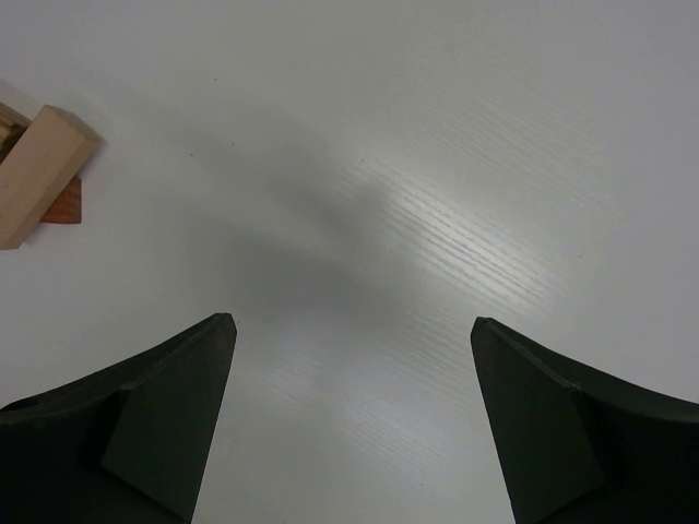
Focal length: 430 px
- How big is the gap between the gripper tips and the light tan wooden block at pixel (57, 144) (metres)?
- 0.220 metres
